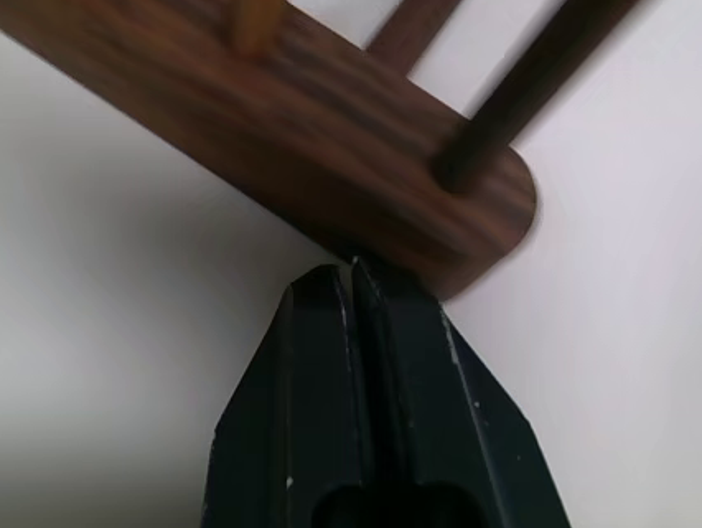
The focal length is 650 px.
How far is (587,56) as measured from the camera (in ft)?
0.23

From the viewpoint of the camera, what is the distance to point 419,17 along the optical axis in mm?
114

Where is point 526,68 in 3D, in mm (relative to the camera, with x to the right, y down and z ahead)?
(19, -21, 72)

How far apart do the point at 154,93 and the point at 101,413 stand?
48 mm

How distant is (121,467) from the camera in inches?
3.35

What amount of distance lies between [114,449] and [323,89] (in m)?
0.06

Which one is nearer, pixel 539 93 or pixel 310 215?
pixel 539 93

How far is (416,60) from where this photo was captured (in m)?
0.11

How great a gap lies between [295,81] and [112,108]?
1.37 inches

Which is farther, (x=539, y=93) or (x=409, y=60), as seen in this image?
(x=409, y=60)

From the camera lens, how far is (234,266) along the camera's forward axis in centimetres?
10.0

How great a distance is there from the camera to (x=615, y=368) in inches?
4.48

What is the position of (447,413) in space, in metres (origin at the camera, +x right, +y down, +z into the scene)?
(0.009, 0.014, 0.064)

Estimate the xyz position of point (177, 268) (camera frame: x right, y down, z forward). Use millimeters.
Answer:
(-27, 1, 98)

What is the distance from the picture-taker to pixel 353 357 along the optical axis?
0.07 metres

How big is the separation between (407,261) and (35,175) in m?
0.06

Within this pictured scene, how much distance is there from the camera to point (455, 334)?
7.4cm

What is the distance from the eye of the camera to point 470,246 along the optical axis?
0.293 feet
